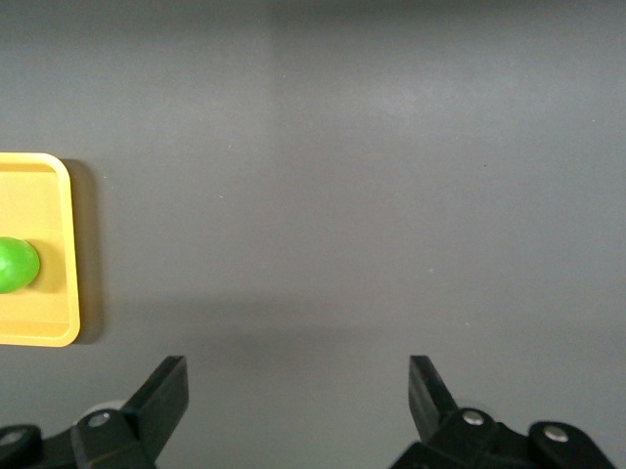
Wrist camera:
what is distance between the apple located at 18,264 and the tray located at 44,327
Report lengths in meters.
It's about 0.112 m.
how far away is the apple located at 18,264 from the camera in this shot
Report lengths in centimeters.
Its depth is about 49.1 cm.
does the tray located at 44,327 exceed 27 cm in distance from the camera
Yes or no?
yes
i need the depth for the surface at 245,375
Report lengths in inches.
Close to 21.3 in.
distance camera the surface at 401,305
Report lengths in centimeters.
Roughly 50.6 cm from the viewpoint.
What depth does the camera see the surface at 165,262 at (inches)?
I'd estimate 20.7 in.
